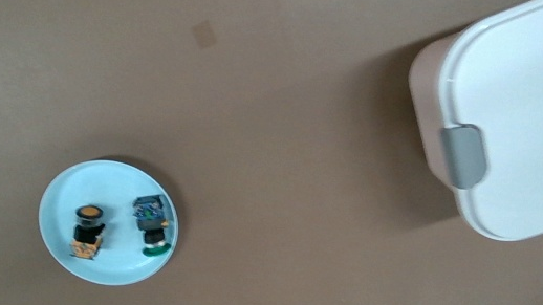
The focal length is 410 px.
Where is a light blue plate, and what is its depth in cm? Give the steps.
Position in the image: (109, 184)
Edges: (39, 222), (177, 222)
Size in the image = 177 - 39 = 138 px
Real size ≈ 18.5 cm
Distance = focal length × real size / size in the image = 410 × 18.5 / 138 = 55.0 cm
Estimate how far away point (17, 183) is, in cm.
54.6
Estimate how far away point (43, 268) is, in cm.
58.3
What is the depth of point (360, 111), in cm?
53.6
